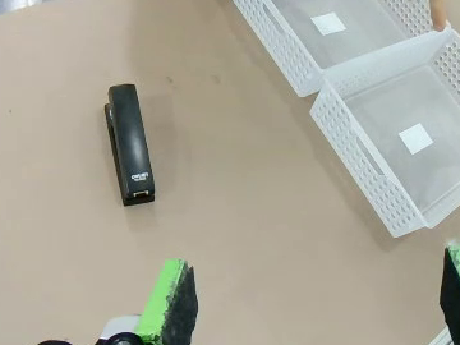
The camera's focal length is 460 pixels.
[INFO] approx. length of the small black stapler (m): 0.12
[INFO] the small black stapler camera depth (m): 0.43
